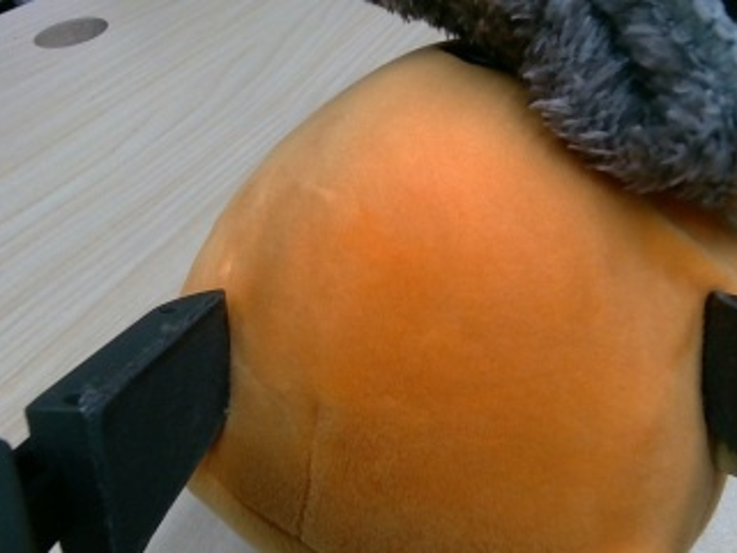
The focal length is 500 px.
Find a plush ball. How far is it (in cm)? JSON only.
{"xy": [466, 289], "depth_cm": 7.6}
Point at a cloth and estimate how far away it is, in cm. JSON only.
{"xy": [724, 100], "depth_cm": 7.3}
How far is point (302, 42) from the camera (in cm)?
32.6
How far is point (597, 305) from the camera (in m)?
0.08
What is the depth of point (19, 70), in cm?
32.1
